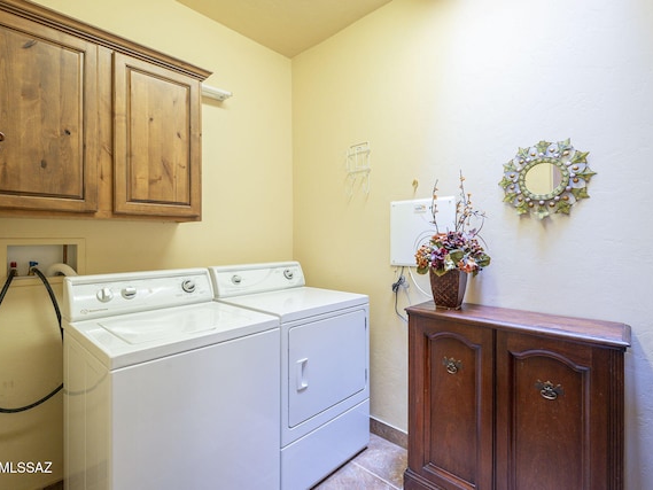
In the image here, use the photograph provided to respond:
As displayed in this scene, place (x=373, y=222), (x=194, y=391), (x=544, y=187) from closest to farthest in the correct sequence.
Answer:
1. (x=194, y=391)
2. (x=544, y=187)
3. (x=373, y=222)

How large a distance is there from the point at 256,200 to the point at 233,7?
4.09 feet

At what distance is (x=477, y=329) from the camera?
4.63 feet

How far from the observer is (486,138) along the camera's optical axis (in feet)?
5.70

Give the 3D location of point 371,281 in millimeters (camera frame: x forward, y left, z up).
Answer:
(2217, -297, -246)

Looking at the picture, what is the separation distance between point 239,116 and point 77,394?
1898 millimetres

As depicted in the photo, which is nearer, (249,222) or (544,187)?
(544,187)

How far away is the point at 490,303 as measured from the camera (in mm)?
1711

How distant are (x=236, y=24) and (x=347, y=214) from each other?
1517 millimetres

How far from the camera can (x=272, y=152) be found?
261 centimetres

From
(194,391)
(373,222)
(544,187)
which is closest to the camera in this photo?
(194,391)

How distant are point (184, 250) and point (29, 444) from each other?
1184mm

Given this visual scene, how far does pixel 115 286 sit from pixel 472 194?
1.84m

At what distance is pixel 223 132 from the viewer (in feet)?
7.46

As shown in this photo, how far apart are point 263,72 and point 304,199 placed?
3.35ft

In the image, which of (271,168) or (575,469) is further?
(271,168)

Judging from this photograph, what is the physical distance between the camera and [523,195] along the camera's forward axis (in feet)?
5.26

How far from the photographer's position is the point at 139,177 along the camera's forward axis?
1.57m

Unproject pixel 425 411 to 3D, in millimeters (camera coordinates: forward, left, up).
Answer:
(1571, -466, -789)

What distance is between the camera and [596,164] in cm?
143

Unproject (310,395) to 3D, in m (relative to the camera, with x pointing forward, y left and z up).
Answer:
(1.61, 0.08, -0.74)

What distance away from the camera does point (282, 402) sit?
148 cm

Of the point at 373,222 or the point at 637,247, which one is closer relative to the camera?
the point at 637,247
